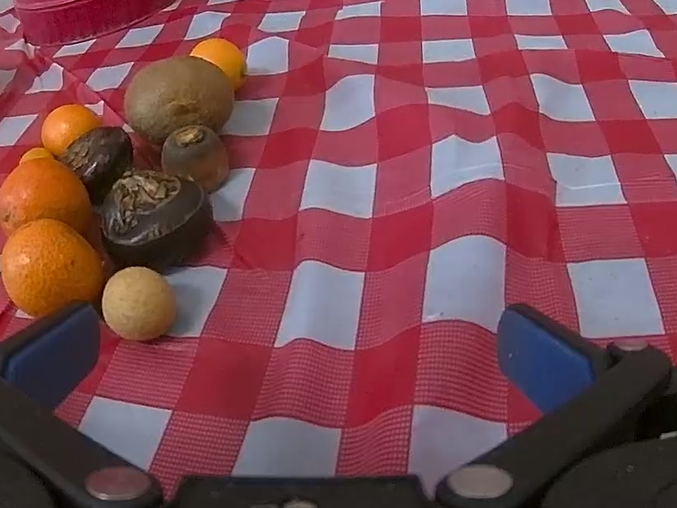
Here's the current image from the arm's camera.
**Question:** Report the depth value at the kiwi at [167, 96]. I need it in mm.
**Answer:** 287 millimetres

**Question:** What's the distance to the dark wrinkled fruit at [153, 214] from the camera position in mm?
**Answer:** 234 millimetres

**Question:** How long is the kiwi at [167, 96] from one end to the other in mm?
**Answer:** 56 millimetres

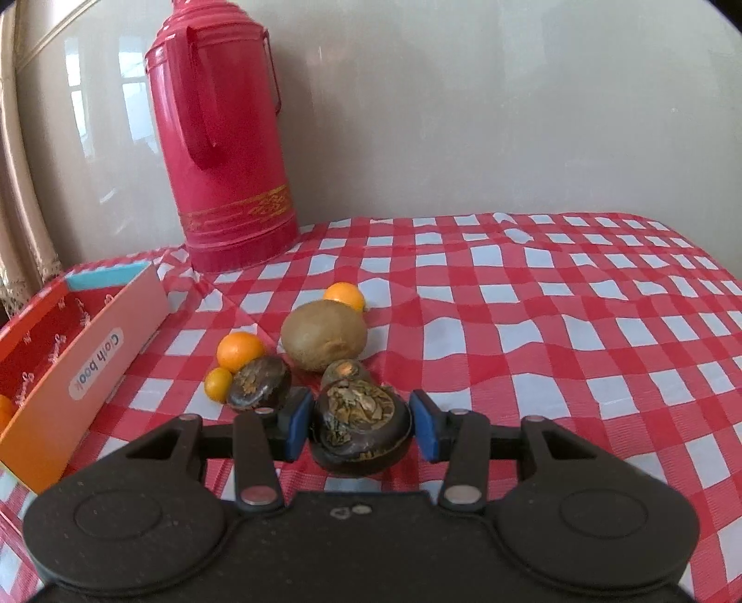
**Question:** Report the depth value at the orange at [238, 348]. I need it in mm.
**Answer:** 223 millimetres

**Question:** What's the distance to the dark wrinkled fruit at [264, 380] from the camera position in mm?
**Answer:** 196 millimetres

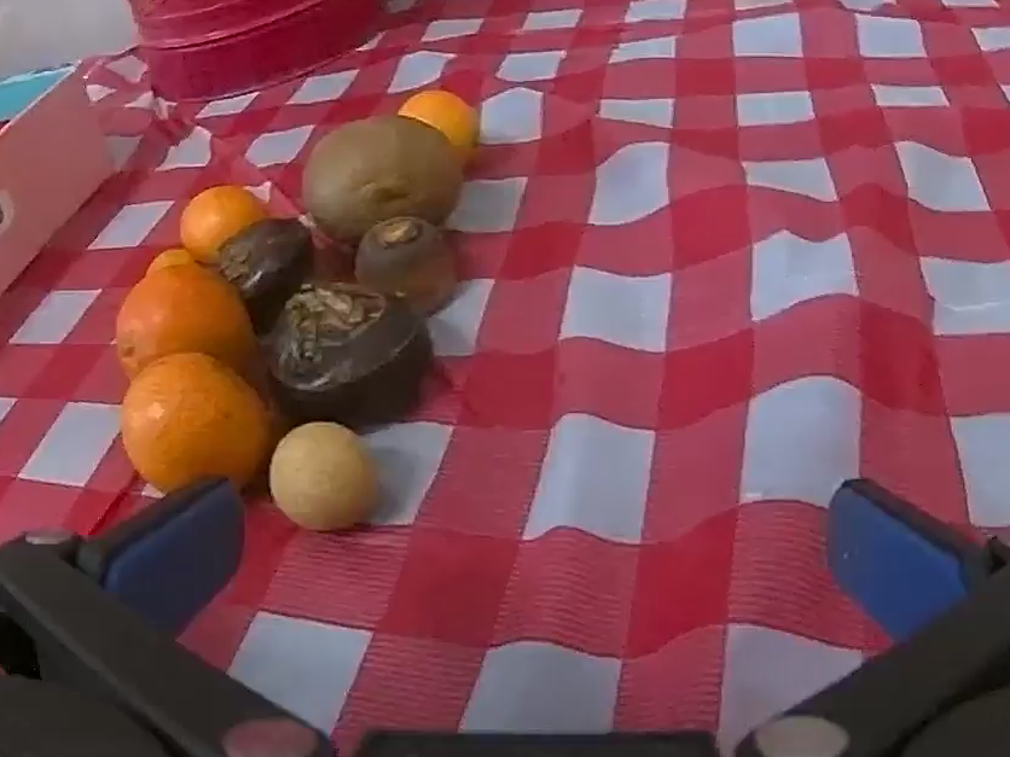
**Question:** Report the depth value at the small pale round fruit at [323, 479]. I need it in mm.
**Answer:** 206 millimetres

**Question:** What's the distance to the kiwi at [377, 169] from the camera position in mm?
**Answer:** 289 millimetres

